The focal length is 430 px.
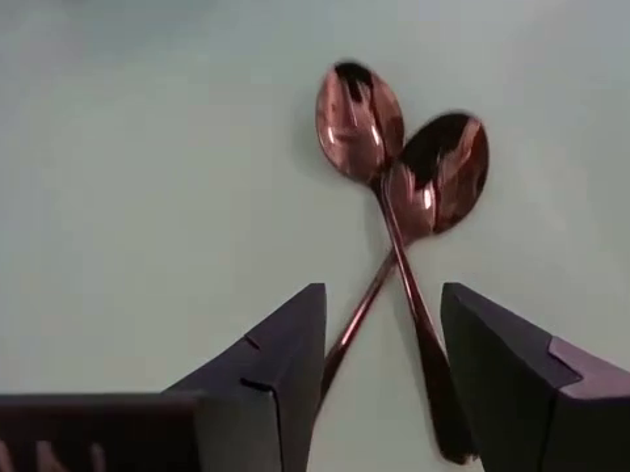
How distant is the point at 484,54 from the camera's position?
0.199m

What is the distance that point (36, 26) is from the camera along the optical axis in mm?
260

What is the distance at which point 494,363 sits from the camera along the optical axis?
0.249 ft

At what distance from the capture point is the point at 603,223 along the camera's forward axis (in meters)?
0.168

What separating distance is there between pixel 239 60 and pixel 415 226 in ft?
0.418

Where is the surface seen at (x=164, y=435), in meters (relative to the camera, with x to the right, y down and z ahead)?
(-0.012, 0.016, 0.036)

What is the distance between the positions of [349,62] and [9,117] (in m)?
0.188

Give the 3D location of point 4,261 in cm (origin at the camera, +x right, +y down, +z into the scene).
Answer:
(-14.8, 1.2, 21.9)

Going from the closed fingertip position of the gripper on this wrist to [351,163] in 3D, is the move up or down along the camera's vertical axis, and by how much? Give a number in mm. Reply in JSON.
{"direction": "up", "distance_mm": 51}

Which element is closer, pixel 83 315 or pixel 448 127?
pixel 448 127

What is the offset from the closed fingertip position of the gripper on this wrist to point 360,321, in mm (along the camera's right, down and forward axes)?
(-2, 17, 69)

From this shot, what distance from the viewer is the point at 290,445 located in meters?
0.068

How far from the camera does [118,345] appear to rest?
0.642ft

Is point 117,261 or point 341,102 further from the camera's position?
point 117,261

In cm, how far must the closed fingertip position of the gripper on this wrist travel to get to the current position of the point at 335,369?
7.6

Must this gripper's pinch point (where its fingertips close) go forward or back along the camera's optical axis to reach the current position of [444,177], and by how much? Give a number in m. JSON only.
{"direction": "forward", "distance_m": 0.065}

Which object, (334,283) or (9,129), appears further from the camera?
(9,129)

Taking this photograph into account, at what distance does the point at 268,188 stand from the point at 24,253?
0.403 ft

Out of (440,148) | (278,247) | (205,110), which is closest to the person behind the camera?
(440,148)

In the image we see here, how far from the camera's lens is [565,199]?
0.174m

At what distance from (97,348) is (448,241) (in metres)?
0.160

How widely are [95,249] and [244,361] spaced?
17.1 cm

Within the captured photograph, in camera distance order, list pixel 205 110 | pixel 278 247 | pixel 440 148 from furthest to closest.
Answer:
pixel 205 110 > pixel 278 247 > pixel 440 148

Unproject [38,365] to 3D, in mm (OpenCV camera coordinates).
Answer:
(-122, 57, 201)

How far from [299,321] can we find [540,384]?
0.042m

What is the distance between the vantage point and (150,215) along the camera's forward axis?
211 millimetres

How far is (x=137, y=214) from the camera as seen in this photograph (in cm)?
21.2
